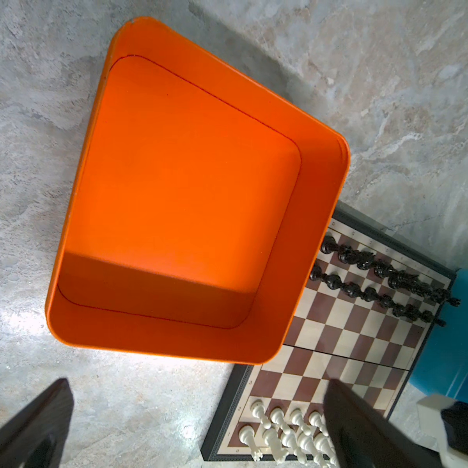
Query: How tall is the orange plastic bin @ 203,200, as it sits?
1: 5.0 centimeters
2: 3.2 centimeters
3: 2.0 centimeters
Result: 1
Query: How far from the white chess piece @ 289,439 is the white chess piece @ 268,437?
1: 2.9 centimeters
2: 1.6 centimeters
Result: 1
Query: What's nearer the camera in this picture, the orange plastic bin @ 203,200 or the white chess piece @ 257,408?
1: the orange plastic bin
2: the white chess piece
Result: 1
